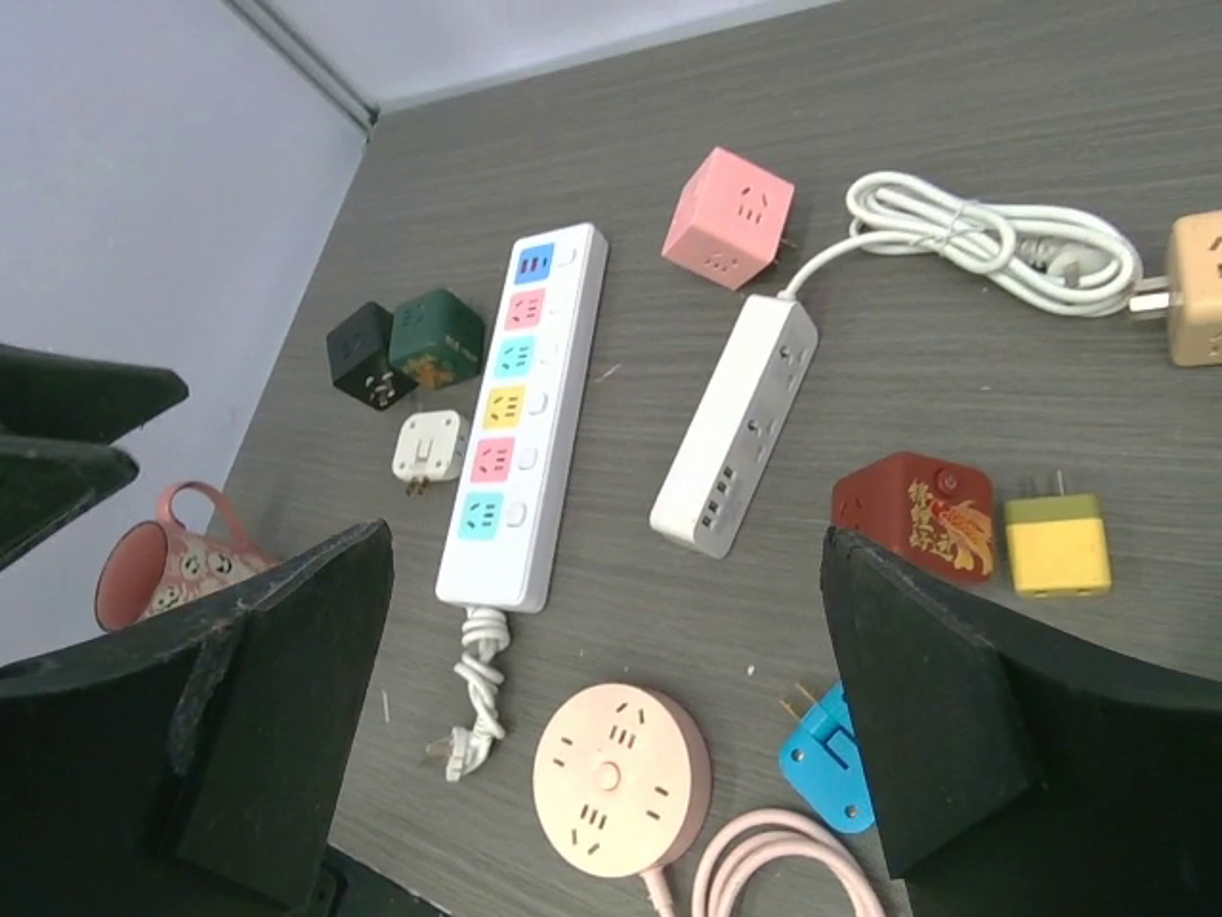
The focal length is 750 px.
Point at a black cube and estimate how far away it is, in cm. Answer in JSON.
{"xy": [363, 354], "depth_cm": 61.5}
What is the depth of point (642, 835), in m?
0.393
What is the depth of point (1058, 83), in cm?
46.0
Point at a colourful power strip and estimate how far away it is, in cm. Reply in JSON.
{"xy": [518, 409], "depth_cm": 54.6}
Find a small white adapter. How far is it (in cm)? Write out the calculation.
Location: (428, 449)
Opposite edges: (422, 486), (436, 411)
Apparent span = √((436 − 422)² + (486 − 411)²) = 76 px
True span ≈ 6.2 cm
Distance from the camera = focal length × true span / apparent span = 750 × 6.2 / 76 = 61.2 cm
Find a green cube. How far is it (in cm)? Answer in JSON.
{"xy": [434, 335], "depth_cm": 59.0}
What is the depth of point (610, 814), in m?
0.406
